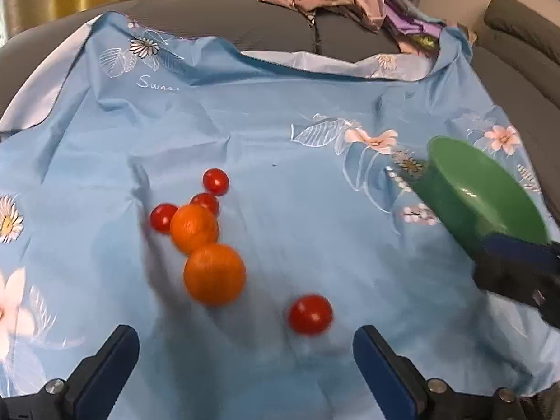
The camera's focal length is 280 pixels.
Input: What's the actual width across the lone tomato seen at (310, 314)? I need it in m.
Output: 0.032 metres
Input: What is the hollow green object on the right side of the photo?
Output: A green bowl
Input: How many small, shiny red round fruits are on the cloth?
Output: Four
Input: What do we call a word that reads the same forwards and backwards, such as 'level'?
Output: A word that reads the same in both directions is called a palindrome.
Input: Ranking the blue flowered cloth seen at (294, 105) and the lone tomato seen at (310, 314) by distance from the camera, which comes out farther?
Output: the blue flowered cloth
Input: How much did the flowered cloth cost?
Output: Can't tell from the photo
